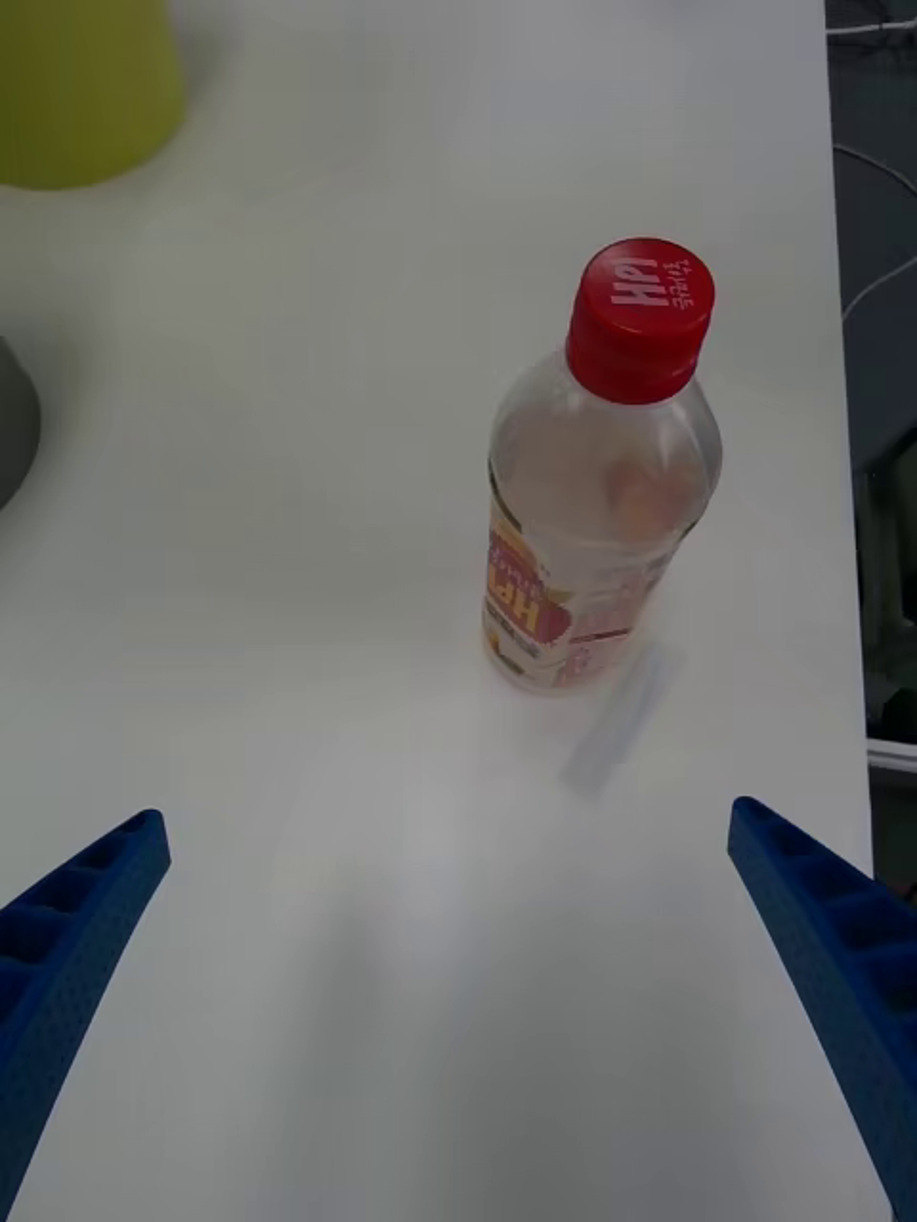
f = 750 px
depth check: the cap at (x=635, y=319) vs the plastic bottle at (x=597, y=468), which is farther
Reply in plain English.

Measured from the camera, the farther of the cap at (x=635, y=319) and the plastic bottle at (x=597, y=468) is the plastic bottle.

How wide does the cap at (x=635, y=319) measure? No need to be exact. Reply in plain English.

Edge to edge, the cap at (x=635, y=319) spans 0.03 m.

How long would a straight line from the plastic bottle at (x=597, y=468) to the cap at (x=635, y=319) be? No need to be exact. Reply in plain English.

The plastic bottle at (x=597, y=468) and the cap at (x=635, y=319) sit about 0.04 m from each other.

